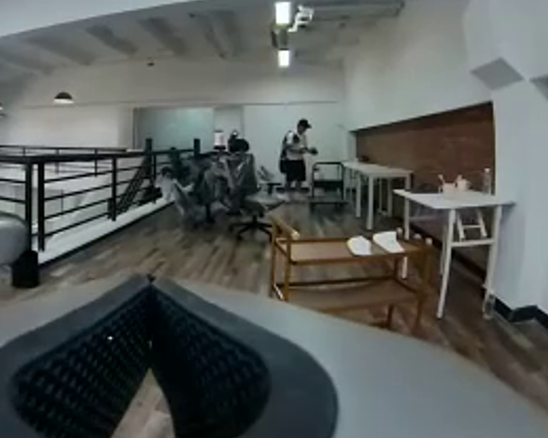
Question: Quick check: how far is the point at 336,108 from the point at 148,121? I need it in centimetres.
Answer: ~361.3 centimetres.

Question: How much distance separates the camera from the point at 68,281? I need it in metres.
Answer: ~2.245 metres.

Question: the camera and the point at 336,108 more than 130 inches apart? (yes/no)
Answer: Yes.

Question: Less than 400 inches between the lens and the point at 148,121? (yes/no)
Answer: Yes.

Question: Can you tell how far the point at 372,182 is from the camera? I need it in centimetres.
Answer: ~444.8 centimetres.

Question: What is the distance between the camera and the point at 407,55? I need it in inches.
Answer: ~143.7 inches.

